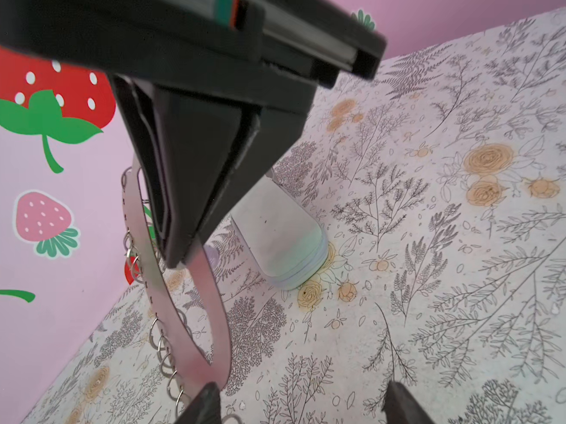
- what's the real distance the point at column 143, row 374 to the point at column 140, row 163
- ~0.310 metres
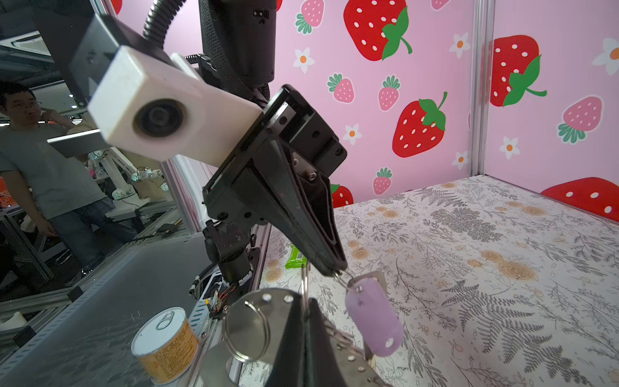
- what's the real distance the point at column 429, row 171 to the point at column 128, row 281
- ~0.993 metres
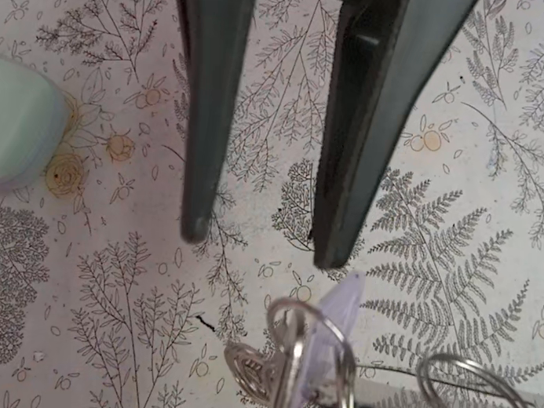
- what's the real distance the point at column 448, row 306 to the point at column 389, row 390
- ~0.056 metres
